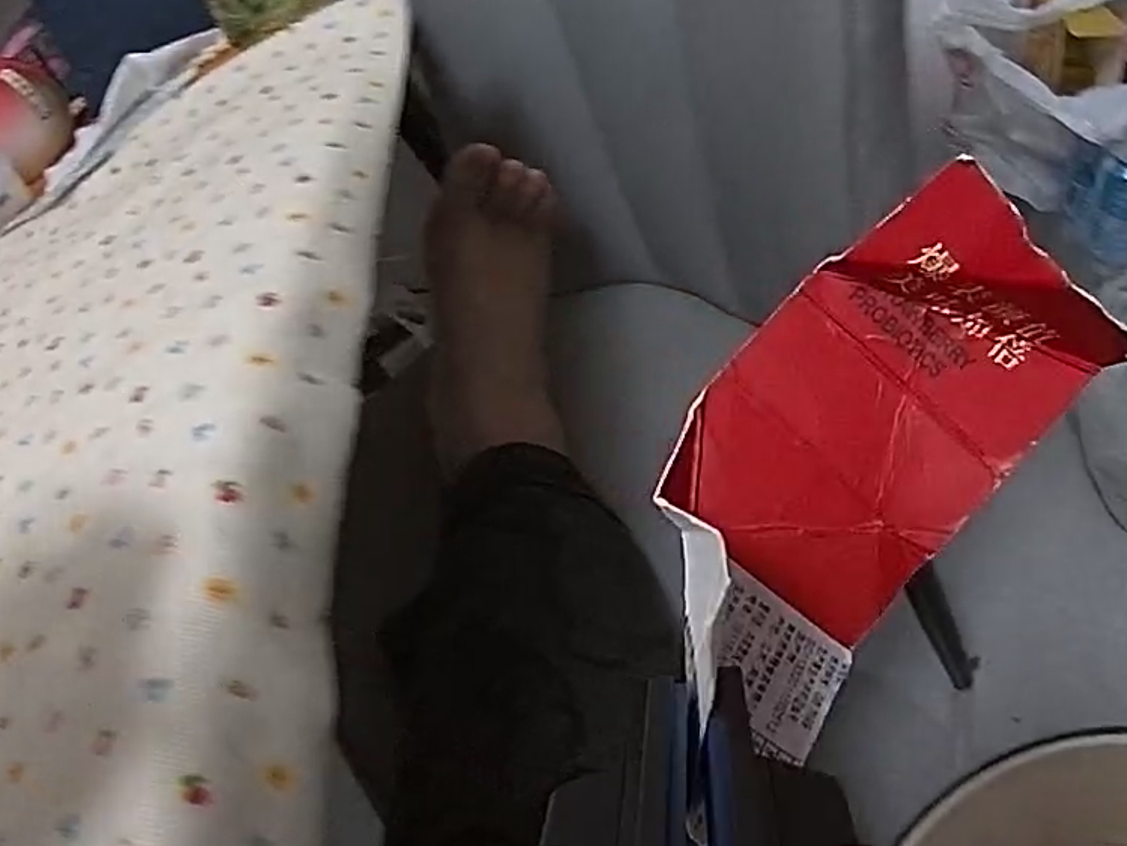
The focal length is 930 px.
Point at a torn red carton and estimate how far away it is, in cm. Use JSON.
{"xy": [885, 422], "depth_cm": 14.1}
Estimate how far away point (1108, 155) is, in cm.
80.0
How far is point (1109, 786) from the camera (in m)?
0.434
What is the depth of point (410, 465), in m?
0.657
